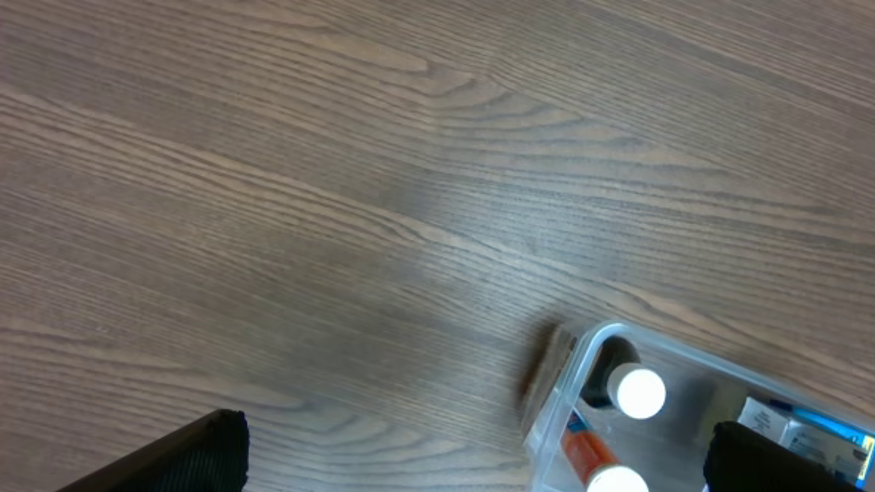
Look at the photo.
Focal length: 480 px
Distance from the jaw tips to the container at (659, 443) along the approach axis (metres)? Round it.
0.23 metres forward.
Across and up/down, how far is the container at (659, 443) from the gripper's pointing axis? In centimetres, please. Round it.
It's 15 centimetres to the right and 24 centimetres down in the gripper's frame.
